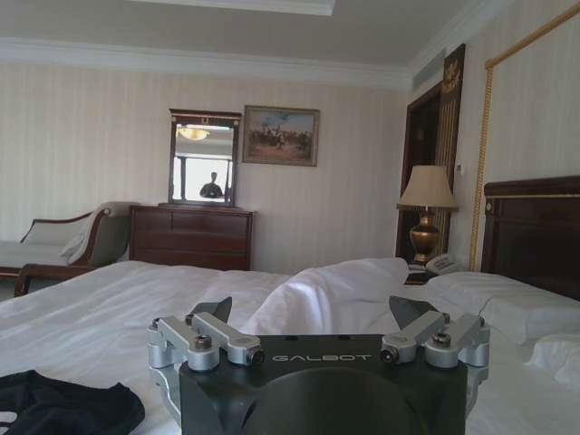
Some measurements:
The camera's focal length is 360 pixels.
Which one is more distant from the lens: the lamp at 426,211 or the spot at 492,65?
the lamp at 426,211
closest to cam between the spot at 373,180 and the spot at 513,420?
the spot at 513,420
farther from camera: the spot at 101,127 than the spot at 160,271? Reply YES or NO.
YES
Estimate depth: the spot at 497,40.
2.23 meters
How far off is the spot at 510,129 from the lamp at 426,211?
0.78 meters
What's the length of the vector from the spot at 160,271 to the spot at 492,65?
2.34 meters
